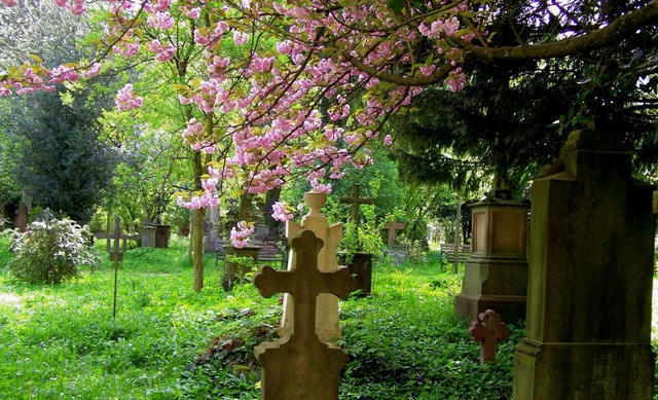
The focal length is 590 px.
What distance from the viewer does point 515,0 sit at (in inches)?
257

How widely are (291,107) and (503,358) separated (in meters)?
3.44

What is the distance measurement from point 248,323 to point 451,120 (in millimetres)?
3908

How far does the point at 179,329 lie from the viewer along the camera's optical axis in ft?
25.7

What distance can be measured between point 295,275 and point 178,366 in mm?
3354

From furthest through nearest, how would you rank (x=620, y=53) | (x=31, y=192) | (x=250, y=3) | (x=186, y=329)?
(x=31, y=192) → (x=186, y=329) → (x=620, y=53) → (x=250, y=3)

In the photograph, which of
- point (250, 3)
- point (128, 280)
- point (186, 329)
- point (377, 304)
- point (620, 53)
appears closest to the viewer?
point (250, 3)

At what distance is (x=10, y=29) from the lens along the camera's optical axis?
2364 centimetres

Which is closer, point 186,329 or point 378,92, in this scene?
point 378,92

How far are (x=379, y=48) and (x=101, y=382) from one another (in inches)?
159

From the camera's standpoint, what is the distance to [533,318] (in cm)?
382

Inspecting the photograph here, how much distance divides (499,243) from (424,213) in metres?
18.6

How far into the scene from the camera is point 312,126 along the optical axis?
252 inches

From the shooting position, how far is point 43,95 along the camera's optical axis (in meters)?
20.4

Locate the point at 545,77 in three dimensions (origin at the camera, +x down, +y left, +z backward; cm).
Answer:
(-148, -262, -712)

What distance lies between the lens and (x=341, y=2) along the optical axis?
385 cm

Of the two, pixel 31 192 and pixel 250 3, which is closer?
pixel 250 3

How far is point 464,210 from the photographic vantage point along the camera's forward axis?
29375 millimetres

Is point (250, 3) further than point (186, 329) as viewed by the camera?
No

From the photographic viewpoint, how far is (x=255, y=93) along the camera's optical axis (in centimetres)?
548

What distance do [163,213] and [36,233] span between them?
19.5m

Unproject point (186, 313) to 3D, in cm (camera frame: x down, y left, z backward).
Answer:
(174, 219, -905)

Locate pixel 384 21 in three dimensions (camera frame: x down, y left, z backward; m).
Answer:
(-1.42, -0.44, -4.66)
